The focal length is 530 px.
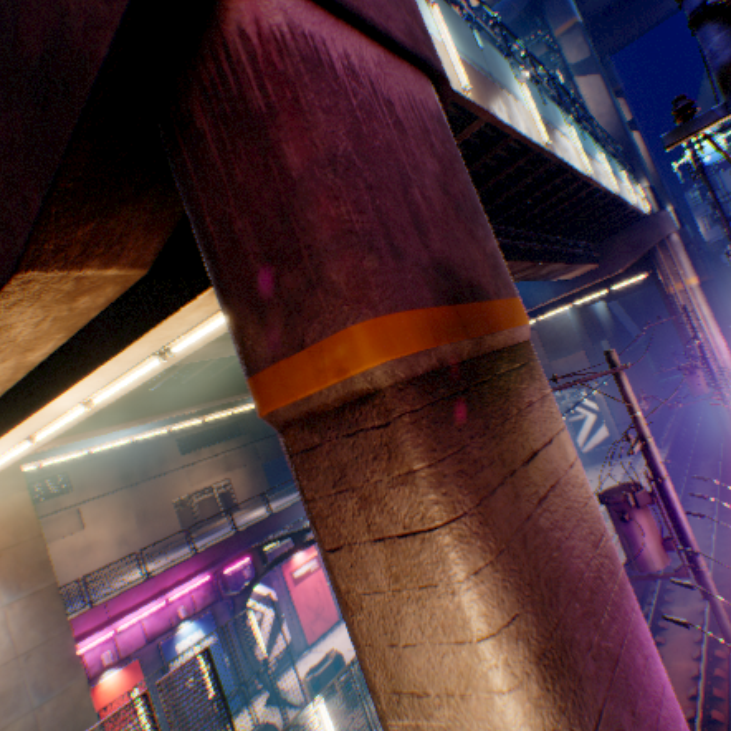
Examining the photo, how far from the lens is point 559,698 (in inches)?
151

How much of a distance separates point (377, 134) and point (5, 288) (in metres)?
4.11

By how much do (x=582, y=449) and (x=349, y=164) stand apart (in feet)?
143

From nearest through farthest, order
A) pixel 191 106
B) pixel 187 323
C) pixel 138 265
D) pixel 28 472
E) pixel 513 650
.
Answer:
1. pixel 513 650
2. pixel 191 106
3. pixel 138 265
4. pixel 187 323
5. pixel 28 472

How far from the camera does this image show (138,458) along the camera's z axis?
46183 mm

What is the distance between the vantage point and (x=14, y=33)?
4661 mm

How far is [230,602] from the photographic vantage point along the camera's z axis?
1002 inches

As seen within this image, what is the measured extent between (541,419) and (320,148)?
3.37m

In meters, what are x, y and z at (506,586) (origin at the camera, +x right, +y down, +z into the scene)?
(1.02, 1.59, 3.81)

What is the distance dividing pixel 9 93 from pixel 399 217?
3784 mm

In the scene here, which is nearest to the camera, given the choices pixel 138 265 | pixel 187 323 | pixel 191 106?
pixel 191 106

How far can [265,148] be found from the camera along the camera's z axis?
154 inches

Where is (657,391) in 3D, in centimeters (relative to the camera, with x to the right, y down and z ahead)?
(3705, 323, 6631)

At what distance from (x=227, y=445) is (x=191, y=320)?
48871 millimetres

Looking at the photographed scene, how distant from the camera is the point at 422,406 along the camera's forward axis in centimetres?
383

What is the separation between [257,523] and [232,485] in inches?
1009

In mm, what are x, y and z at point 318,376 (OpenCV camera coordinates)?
(-345, 78, 3927)

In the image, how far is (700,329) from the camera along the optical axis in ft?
97.1

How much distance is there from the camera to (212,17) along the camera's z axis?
402 cm

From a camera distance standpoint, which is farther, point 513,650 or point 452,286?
point 452,286

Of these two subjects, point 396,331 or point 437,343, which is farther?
point 437,343

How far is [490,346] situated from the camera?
4.96 meters

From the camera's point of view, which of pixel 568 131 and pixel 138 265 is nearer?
pixel 138 265
